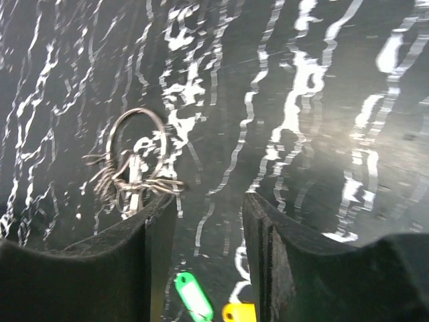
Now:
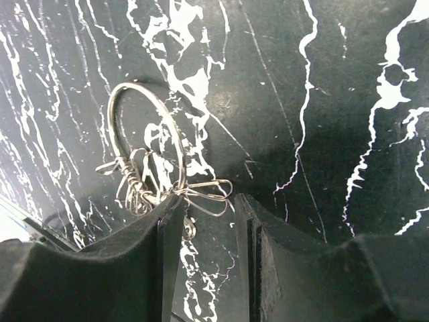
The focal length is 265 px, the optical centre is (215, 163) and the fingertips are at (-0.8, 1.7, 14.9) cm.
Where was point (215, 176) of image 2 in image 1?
[176, 179]
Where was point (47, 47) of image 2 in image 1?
[89, 69]
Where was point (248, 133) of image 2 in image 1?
[205, 157]
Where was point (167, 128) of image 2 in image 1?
[155, 143]
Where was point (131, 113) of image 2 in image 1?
[133, 128]
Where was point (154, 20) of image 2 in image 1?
[175, 85]
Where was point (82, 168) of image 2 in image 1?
[60, 156]
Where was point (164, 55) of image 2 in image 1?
[173, 103]
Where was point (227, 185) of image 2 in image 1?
[180, 186]
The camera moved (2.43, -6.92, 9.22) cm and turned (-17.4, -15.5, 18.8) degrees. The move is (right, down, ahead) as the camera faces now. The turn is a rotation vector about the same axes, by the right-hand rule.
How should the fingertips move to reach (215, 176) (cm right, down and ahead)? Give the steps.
Match in image 1: (176, 179)
Lens distortion: small
Corrected for the turn = (176, 179) rotated by (17.4, 15.5, -18.8) degrees = (241, 98)
Disparity in y = 98 - 176 = -78 px
Pixels from centre = 98 - 163 = -65 px
Depth = (focal length × move down - pixels from centre × move ahead) / disparity = (265 × (-6.92) - (-65) × 9.22) / (-78) = (-1833.8 - (-599.3)) / (-78) = -1234.5 / (-78) = 15.8 cm
Right of the camera = (x - centre x) × depth / focal length = (215 - 215) × 15.8 / 265 = 0.0 cm
Down from the camera = (y - centre y) × depth / focal length = (176 - 163) × 15.8 / 265 = 0.8 cm
From the fingertips = (right, down, depth) - fingertips = (0.0, 0.8, 15.8) - (-0.8, 1.7, 14.9) = (0.8, -0.9, 0.9) cm
Is that point where the fingertips would close? maybe
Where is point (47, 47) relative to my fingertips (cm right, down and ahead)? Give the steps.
Match in image 1: (89, 69)
Lens distortion: small
Corrected for the turn = (89, 69) rotated by (17.4, 15.5, -18.8) degrees = (120, 21)
Disparity in x = 120 - 47 = 73 px
Pixels from centre = 120 - 215 = -95 px
Depth = (focal length × move right - pixels from centre × move ahead) / disparity = (265 × 2.43 - (-95) × 9.22) / 73 = (643.95 - (-875.9)) / 73 = 1519.85 / 73 = 20.8 cm
Right of the camera ≈ -13.3 cm
Down from the camera ≈ -9.3 cm
From the fingertips = (right, down, depth) - fingertips = (-13.3, -9.3, 20.8) - (-0.8, 1.7, 14.9) = (-12.5, -11.0, 5.9) cm
Is that point where the fingertips would close? no
